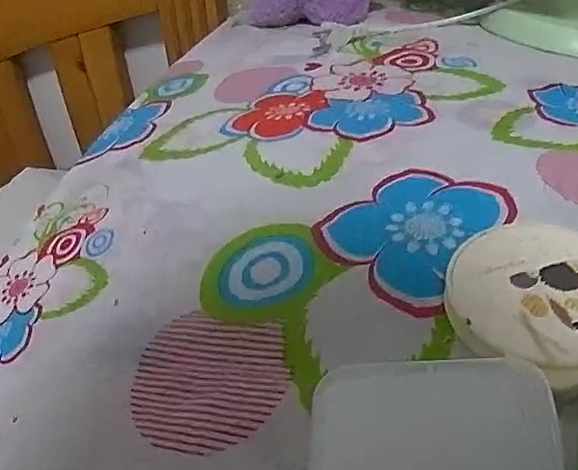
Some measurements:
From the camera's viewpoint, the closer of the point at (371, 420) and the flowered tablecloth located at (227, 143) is the point at (371, 420).
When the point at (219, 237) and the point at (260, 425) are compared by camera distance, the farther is the point at (219, 237).
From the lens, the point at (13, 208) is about forty-five centimetres away.
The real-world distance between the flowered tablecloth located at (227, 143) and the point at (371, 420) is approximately twenty-two centimetres.
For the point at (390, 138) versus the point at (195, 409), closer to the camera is the point at (195, 409).
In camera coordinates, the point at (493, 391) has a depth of eleven centimetres.
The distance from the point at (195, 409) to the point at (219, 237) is nine centimetres.
